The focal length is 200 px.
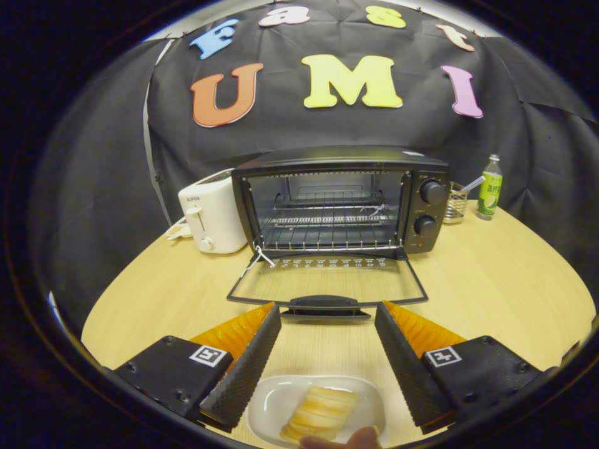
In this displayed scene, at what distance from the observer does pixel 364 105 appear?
1.791 ft

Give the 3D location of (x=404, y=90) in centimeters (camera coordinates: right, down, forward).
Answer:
(33.6, -55.4, 49.5)

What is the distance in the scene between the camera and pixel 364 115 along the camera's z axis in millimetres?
555

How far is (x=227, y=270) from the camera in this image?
0.358 m

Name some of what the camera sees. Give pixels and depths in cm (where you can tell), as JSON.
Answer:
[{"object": "dish", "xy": [275, 405]}, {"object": "bottle", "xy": [490, 187], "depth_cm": 34.0}, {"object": "pastry", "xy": [320, 411]}, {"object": "toaster oven", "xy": [340, 200], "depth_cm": 47.6}]

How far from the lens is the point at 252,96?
57.7cm

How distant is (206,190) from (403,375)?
0.381 m

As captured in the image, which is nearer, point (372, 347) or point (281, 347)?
point (372, 347)

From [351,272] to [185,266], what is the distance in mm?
343

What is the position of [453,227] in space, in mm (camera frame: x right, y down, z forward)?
(357, 4, 380)

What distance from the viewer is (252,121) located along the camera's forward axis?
61.0 centimetres

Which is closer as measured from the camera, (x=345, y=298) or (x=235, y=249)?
(x=345, y=298)

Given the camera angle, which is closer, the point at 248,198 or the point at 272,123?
the point at 248,198

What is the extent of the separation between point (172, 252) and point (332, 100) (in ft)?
2.308

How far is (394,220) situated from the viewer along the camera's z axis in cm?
31.1

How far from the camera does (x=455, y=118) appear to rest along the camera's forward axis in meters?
0.477

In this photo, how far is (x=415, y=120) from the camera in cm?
52.5

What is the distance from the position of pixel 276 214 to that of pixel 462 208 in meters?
0.438
